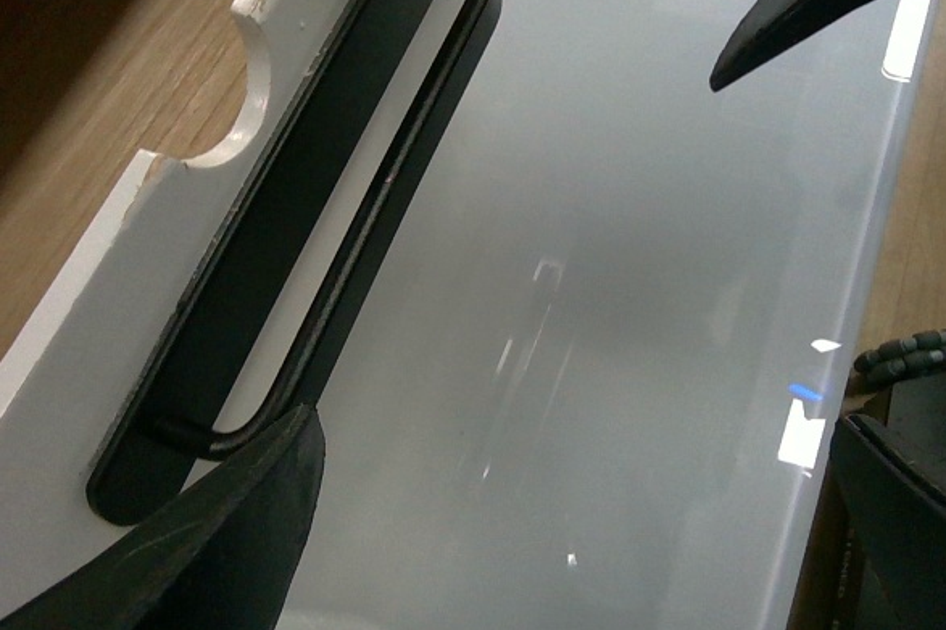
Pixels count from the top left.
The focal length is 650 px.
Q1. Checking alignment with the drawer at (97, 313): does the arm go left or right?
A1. Left.

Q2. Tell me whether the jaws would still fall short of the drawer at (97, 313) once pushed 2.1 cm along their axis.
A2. Yes.

